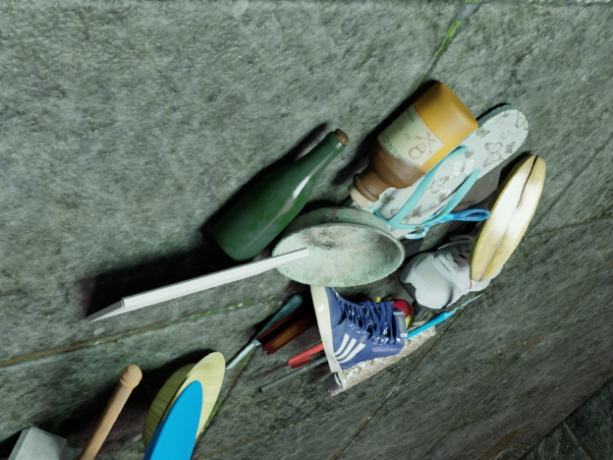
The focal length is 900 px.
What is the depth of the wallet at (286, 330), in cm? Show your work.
Opposite edges: (267, 353), (313, 311)
Real span parallel to the image plane ≈ 8.8 cm
Span in pixels = √((313 − 267)² + (353 − 311)²) = 62 px
Distance from the camera = focal length × real span ÷ span in pixels = 900 × 8.8 ÷ 62 = 127.7 cm
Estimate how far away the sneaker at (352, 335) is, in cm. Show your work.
Opposite edges: (317, 328), (407, 328)
Real span parallel to the image plane ≈ 12.3 cm
Span in pixels = 407 − 317 = 90 px
Distance from the camera = focal length × real span ÷ span in pixels = 900 × 12.3 ÷ 90 = 123.0 cm
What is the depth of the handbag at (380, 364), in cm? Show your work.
Opposite edges: (326, 387), (436, 333)
Real span parallel to the image plane ≈ 19.9 cm
Span in pixels = √((436 − 326)² + (387 − 333)²) = 123 px
Distance from the camera = focal length × real span ÷ span in pixels = 900 × 19.9 ÷ 123 = 145.6 cm
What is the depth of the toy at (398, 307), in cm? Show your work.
Opposite edges: (362, 297), (412, 322)
Real span parallel to the image plane ≈ 8.6 cm
Span in pixels = √((412 − 362)² + (322 − 297)²) = 56 px
Distance from the camera = focal length × real span ÷ span in pixels = 900 × 8.6 ÷ 56 = 138.2 cm
